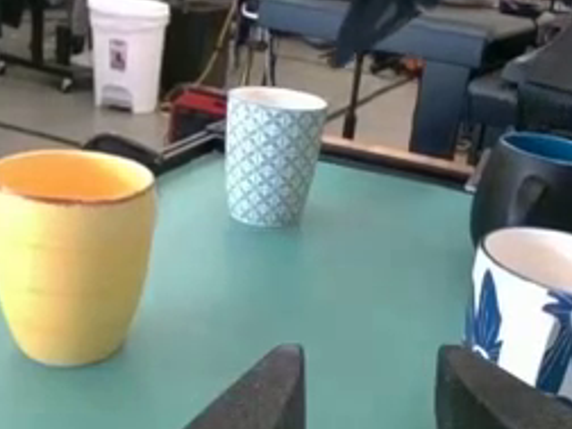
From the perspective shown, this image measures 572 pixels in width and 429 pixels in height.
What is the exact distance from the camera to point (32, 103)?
383.7 cm

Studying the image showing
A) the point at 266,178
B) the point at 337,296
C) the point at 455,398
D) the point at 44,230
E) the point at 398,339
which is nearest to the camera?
the point at 455,398

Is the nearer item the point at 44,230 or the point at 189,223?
the point at 44,230

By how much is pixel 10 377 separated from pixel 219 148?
46.6 cm

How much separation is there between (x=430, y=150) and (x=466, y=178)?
433mm

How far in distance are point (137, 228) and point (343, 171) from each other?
0.437 meters

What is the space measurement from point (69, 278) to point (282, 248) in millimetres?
237

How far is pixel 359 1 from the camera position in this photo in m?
0.524

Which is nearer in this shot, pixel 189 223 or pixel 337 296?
pixel 337 296

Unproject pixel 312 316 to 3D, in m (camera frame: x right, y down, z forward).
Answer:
(0.018, 0.069, 0.495)

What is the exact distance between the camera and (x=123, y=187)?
1.376 ft

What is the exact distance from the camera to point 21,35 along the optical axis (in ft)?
14.456

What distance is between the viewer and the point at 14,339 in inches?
16.23

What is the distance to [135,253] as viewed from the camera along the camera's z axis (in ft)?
1.302

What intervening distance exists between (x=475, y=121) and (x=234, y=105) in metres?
0.639

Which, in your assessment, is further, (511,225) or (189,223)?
(189,223)

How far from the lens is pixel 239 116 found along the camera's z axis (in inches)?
23.88

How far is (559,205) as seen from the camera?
541 mm

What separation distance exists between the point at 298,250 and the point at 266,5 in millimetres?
788

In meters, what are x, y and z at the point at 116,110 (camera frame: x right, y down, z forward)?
(-0.852, -0.524, 3.766)

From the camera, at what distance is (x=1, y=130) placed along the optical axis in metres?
3.345

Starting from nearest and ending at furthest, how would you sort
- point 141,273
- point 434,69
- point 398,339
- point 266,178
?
point 141,273, point 398,339, point 266,178, point 434,69

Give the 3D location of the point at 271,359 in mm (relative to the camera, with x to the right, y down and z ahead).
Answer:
(-2, 20, 100)
